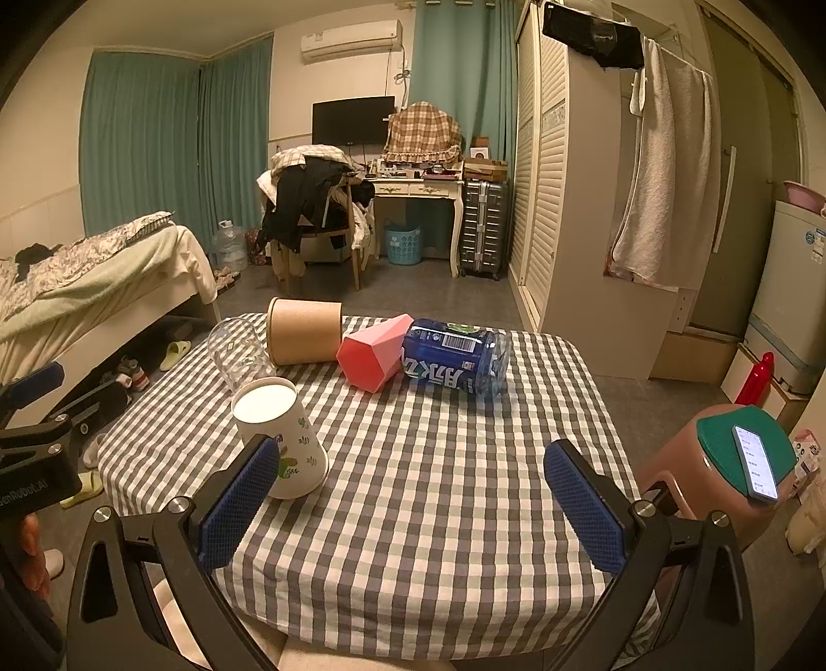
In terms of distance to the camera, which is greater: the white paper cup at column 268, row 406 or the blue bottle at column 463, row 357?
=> the blue bottle
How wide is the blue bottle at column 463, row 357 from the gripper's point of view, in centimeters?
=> 6.7 cm
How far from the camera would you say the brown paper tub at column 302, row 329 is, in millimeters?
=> 349 mm
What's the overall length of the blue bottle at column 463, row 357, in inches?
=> 4.4 in
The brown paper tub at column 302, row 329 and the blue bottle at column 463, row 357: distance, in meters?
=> 0.182 m
